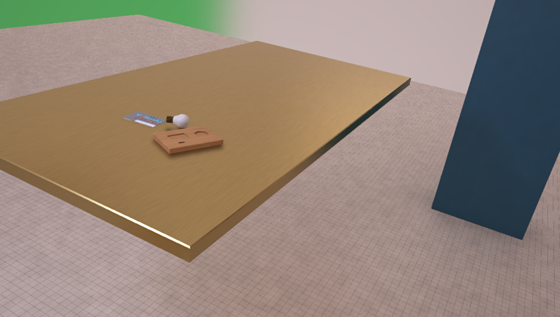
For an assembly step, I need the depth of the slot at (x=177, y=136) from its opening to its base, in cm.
0.3
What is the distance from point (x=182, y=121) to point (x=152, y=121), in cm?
8.2
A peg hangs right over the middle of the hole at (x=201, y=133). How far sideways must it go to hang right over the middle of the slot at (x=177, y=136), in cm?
5.3
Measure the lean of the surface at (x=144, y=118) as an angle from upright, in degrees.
90
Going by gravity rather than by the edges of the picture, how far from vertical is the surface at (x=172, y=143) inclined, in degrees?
90
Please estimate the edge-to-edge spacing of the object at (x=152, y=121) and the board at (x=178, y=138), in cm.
5.4
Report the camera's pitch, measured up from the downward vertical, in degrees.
64
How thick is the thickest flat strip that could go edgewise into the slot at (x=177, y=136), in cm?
2.2
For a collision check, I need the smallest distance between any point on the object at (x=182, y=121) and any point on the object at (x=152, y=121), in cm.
1.7
